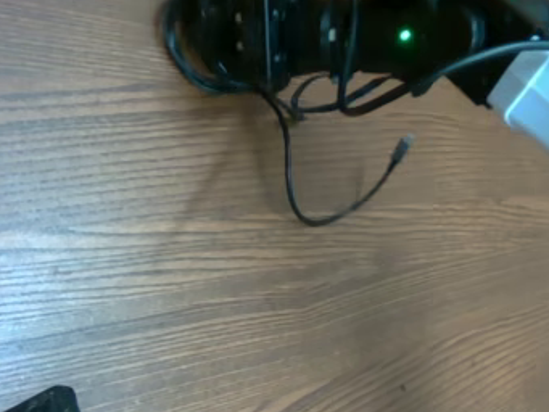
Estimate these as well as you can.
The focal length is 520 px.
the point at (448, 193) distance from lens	0.666 m
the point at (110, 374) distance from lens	0.383 m
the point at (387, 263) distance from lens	0.570 m
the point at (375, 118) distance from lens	0.621 m
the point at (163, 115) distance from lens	0.464 m
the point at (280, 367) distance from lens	0.461 m
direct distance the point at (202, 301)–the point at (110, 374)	0.090 m
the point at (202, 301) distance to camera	0.437 m
